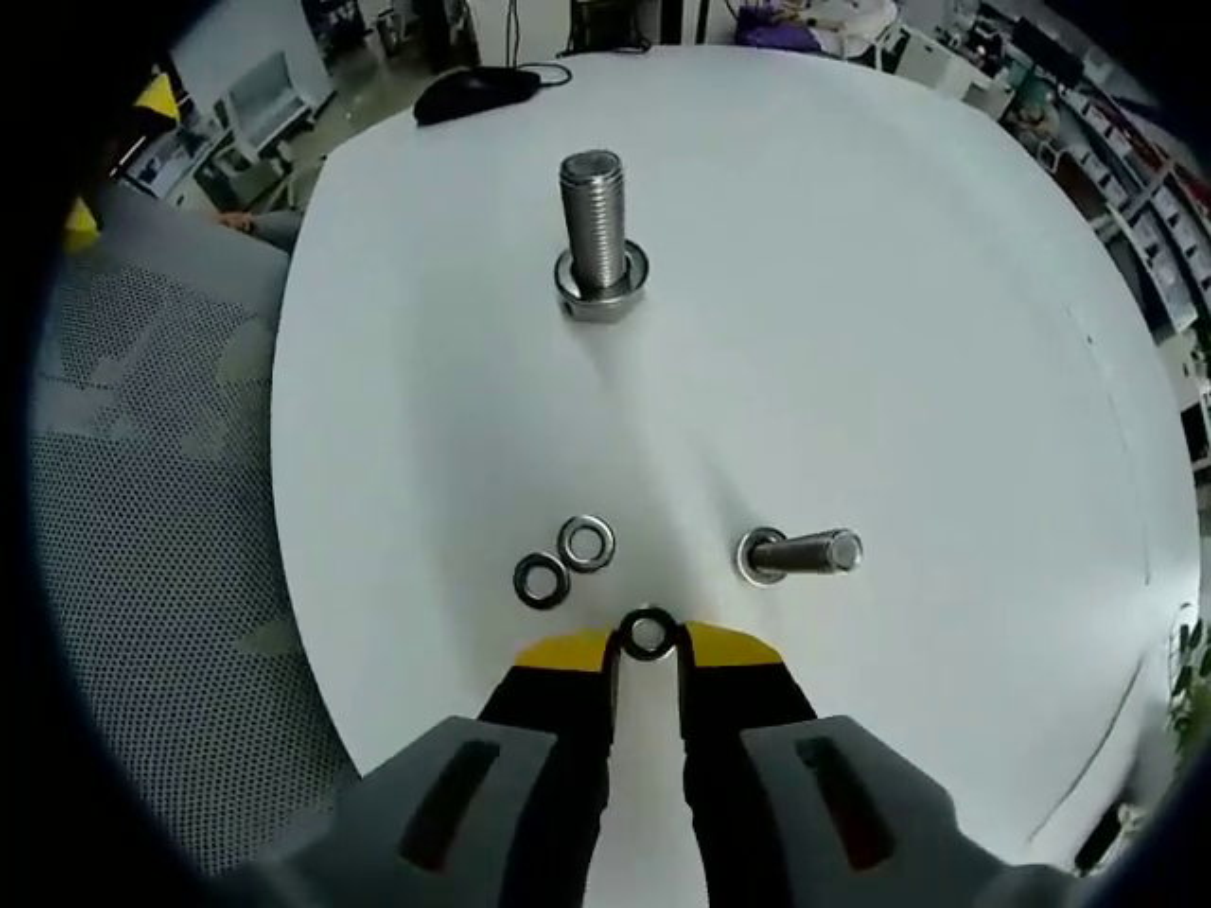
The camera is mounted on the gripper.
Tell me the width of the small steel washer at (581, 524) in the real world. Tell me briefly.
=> The small steel washer at (581, 524) is roughly 0.019 meters across.
